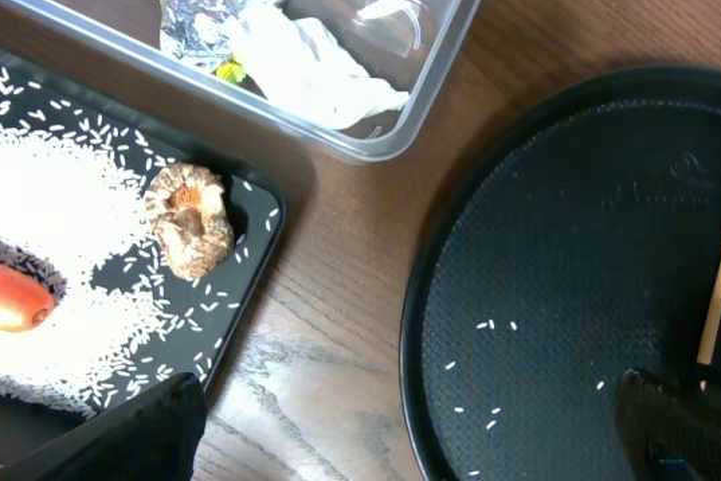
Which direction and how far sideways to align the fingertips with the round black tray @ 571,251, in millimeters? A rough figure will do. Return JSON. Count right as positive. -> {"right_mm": 105}
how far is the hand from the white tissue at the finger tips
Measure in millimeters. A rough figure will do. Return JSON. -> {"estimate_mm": 200}
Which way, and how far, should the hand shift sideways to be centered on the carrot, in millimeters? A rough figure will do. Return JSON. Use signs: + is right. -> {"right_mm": -209}
